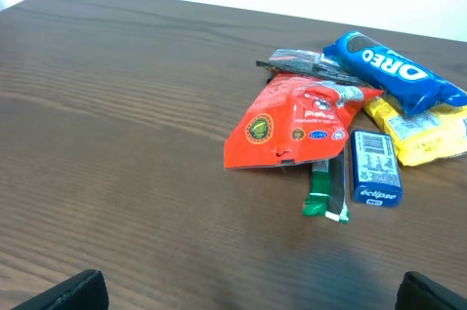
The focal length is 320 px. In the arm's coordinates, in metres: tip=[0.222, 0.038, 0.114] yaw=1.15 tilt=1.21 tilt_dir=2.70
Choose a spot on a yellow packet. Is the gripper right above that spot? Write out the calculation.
Yellow packet: pixel (447, 131)
Spot straight below the gripper: below the picture
Error right in the picture ≈ 0.192 m
Error up in the picture ≈ 0.195 m
Picture right, in the arm's axes = (cos(yaw), sin(yaw)) = (cos(1.15), sin(1.15)) = (0.408, 0.913)
Picture up, in the arm's axes = (-sin(yaw), cos(yaw)) = (-0.913, 0.408)
Move = error right × picture right + error up × picture up = 0.192 × (0.408, 0.913) + 0.195 × (-0.913, 0.408) = (-0.100, 0.255) m
Goal = tip + move = (0.222, 0.038) + (-0.100, 0.255) = (0.122, 0.293) m
Distance to move = √((-0.100)² + 0.255²) = 0.274 m
Lined up (within 0.02 m)? 0.274 ≥ 0.02, so no
